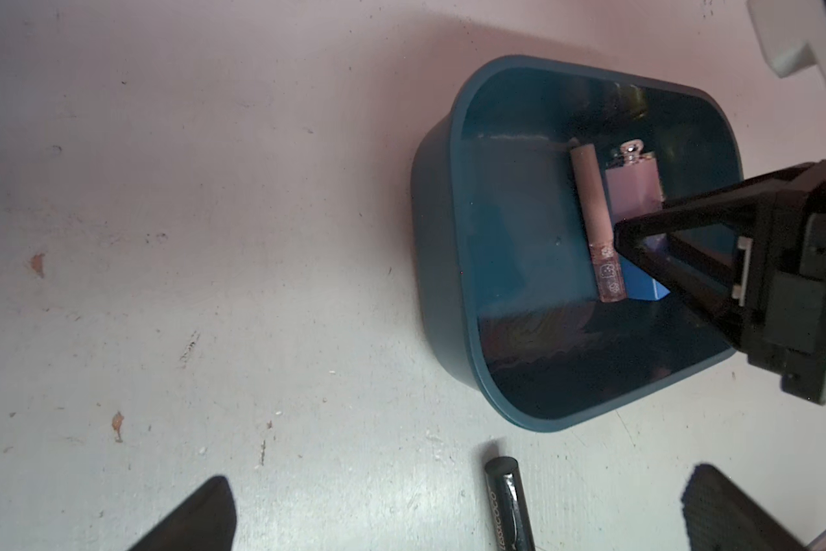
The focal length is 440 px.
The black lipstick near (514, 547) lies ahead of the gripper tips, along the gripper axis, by 0.087 meters.
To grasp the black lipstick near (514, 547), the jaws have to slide right.
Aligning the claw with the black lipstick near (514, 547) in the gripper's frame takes 0.040 meters right and 0.160 meters down.
